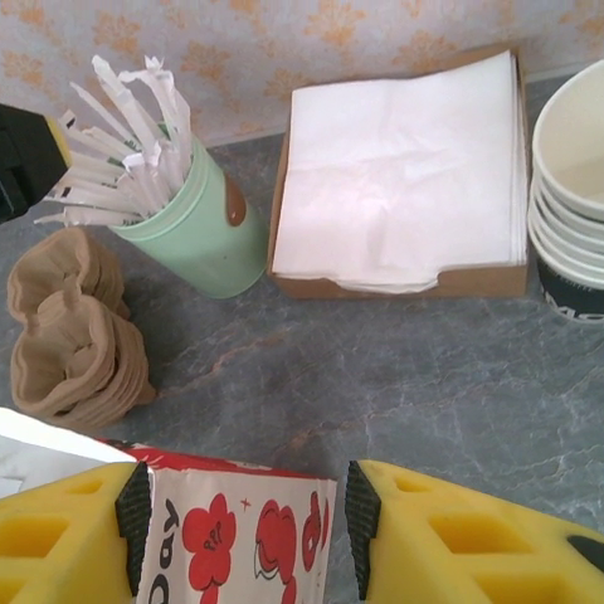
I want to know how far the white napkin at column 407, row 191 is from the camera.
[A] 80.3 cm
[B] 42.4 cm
B
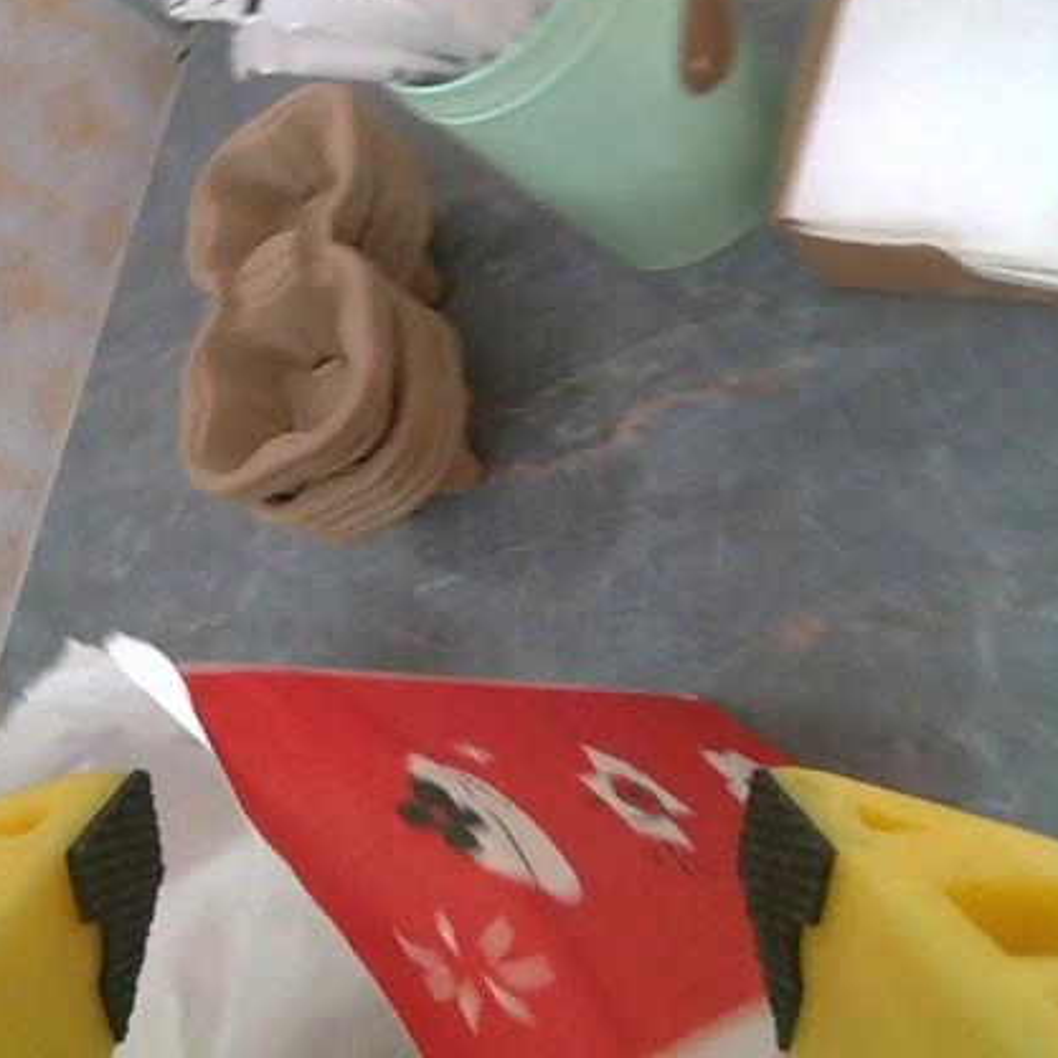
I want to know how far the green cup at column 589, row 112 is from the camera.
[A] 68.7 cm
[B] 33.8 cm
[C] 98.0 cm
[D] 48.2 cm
B
